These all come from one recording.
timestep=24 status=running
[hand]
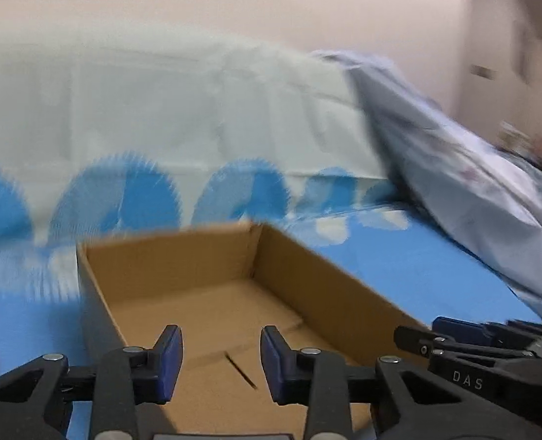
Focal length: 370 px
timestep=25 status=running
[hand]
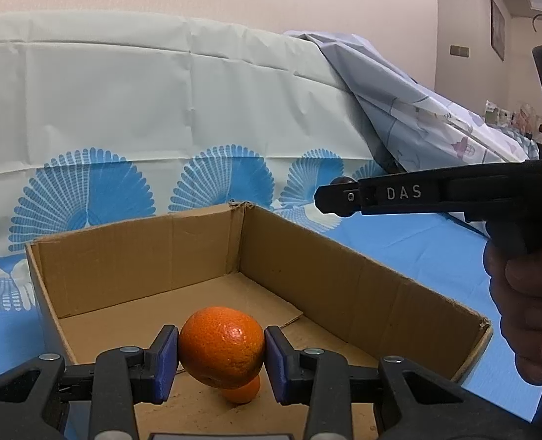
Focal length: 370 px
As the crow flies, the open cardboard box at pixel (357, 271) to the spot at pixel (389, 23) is 149.5 cm.
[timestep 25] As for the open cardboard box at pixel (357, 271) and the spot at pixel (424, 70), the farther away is the spot at pixel (424, 70).
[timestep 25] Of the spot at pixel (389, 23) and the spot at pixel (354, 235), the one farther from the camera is the spot at pixel (389, 23).
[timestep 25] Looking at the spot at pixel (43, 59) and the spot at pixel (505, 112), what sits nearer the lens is the spot at pixel (43, 59).
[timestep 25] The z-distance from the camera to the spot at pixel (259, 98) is 82.0 cm.
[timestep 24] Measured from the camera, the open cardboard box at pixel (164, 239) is 47.0 cm away.
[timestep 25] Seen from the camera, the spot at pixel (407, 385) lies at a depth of 8.5 cm.
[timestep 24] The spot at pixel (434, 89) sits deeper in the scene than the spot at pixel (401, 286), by 98.0 cm.
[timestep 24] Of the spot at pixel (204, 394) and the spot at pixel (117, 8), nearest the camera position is the spot at pixel (204, 394).
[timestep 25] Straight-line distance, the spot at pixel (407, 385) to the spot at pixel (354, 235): 70.8 cm.
